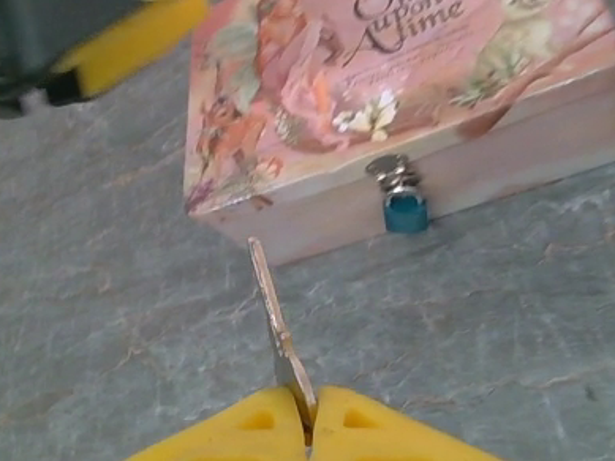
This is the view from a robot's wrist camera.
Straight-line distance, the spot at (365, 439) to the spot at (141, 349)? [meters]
approx 0.391 meters

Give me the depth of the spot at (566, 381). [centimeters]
That's 30.5 centimeters.

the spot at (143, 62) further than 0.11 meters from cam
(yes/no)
yes

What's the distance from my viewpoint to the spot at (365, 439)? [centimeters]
Depth: 7.6 centimeters.

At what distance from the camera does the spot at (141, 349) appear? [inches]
Close to 17.4 inches.

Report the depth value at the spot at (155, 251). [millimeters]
Its depth is about 479 millimeters.

